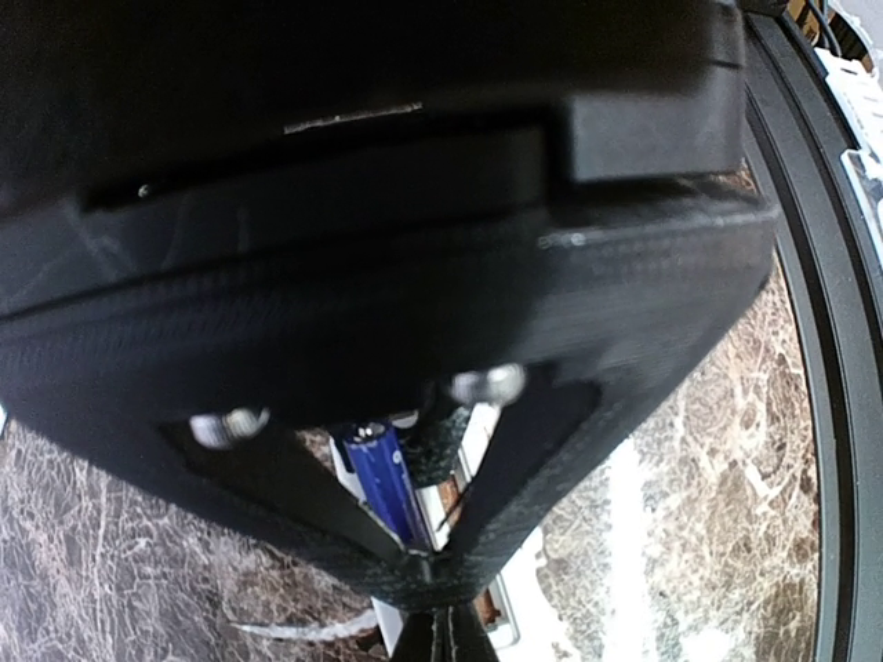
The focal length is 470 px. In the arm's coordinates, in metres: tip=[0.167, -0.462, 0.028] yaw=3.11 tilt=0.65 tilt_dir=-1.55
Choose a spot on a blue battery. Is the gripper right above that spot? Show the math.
Blue battery: pixel (373, 447)
Going straight down, the gripper lands at: (444, 559)
Error right in the image ≈ -0.014 m
Error up in the image ≈ 0.030 m
Image right, in the arm's axes = (cos(yaw), sin(yaw)) = (cos(3.11), sin(3.11)) = (-1.000, 0.032)
Image up, in the arm's axes = (-sin(yaw), cos(yaw)) = (-0.032, -1.000)
Move = error right × image right + error up × image up = -0.014 × (-1.000, 0.032) + 0.030 × (-0.032, -1.000) = (0.013, -0.030) m
Target = tip + move = (0.167, -0.462) + (0.013, -0.030) = (0.180, -0.492) m
Distance to move = √(0.013² + (-0.030)²) = 0.033 m
Lined up (within 0.02 m)? 0.033 ≥ 0.02, so no
